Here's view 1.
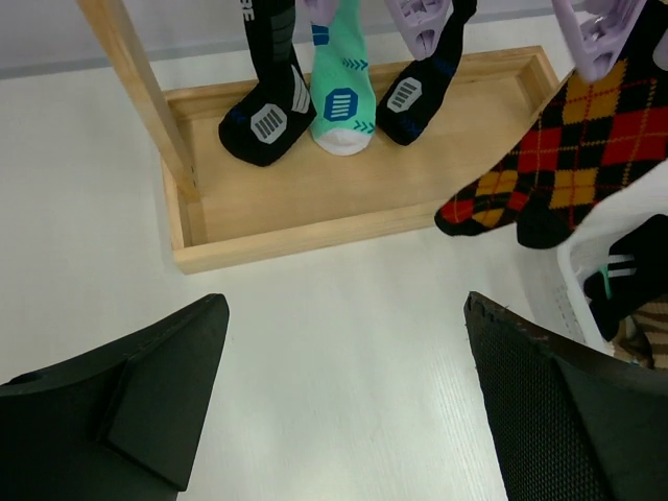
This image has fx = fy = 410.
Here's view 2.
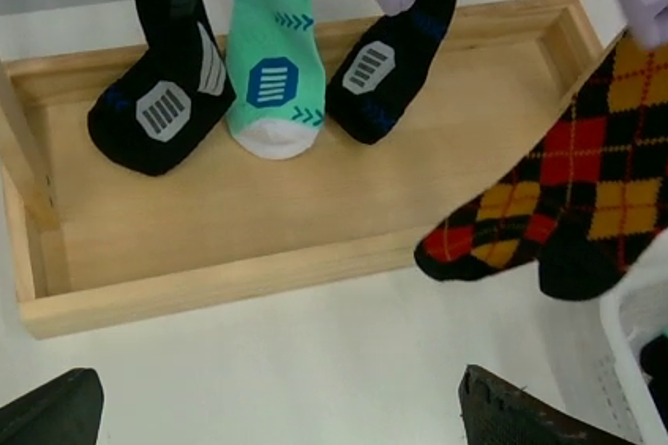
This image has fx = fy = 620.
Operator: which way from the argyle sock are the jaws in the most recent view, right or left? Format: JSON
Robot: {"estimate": "left"}
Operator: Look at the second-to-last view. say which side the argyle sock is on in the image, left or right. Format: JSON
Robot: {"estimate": "right"}
